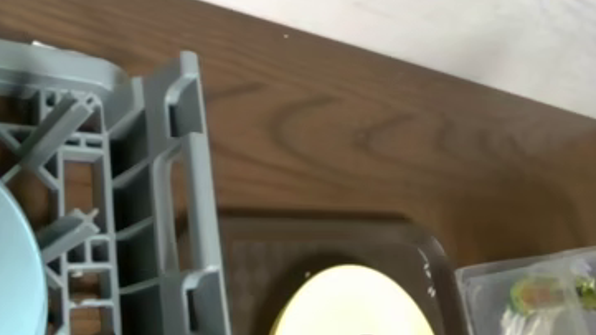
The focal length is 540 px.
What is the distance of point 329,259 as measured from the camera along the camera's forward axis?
42.7 centimetres

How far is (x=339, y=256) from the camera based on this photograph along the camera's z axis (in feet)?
1.429

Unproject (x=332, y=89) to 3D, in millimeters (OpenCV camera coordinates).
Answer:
(30, -72, 505)

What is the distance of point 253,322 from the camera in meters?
0.358

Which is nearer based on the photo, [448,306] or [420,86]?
[448,306]

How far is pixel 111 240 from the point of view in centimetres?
29.0

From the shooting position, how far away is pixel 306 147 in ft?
1.494

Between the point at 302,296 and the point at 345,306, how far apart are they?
50 mm

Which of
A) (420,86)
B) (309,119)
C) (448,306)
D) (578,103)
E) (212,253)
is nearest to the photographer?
(212,253)

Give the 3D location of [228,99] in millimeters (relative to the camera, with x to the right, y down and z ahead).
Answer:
(-55, -52, 412)

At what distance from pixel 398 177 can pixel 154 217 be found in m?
0.311

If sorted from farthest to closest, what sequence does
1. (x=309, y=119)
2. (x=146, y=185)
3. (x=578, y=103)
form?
(x=578, y=103)
(x=309, y=119)
(x=146, y=185)

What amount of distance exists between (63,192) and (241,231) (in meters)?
0.131

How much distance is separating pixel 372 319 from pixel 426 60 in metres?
0.319

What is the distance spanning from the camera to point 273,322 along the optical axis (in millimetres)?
368

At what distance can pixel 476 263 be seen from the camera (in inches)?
22.48

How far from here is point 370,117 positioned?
53.0 centimetres

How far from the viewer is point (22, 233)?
19.2cm

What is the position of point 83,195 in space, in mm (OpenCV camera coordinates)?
(-124, 16, 297)

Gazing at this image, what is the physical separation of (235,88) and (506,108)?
1.500 feet

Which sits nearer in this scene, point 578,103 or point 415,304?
point 415,304

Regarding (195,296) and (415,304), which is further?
(415,304)

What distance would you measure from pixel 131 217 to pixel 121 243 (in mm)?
17
